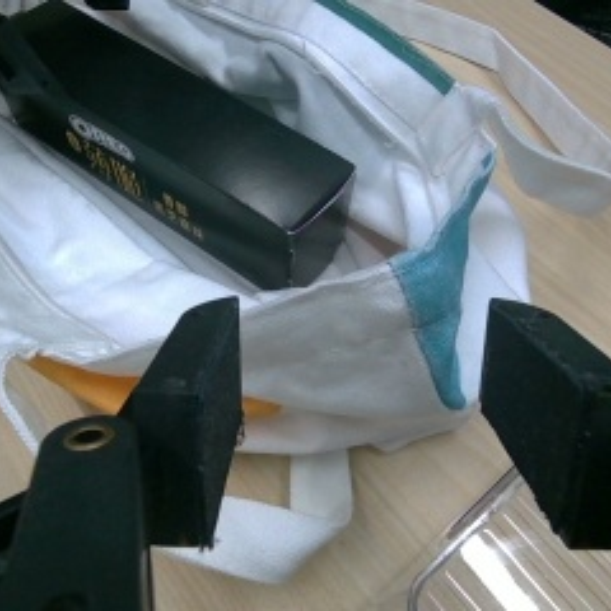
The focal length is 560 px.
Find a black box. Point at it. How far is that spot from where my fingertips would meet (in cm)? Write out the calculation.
Where the fingertips would meet: at (358, 337), depth ≈ 11.2 cm
Black box: at (215, 169), depth ≈ 22.6 cm
Forward = object depth − fingertip depth = 22.6 − 11.2 = 11.4 cm
Right of the fingertips ≈ -4.9 cm
Down from the fingertips ≈ -6.2 cm
Total distance = √(forward² + right² + down²) = √(11.4² + (-4.9)² + (-6.2)²) = 13.9 cm
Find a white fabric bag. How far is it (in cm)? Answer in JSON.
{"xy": [75, 278], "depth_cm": 23.0}
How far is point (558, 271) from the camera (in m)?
0.29
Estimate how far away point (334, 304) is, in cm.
15.0
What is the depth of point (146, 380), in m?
0.07
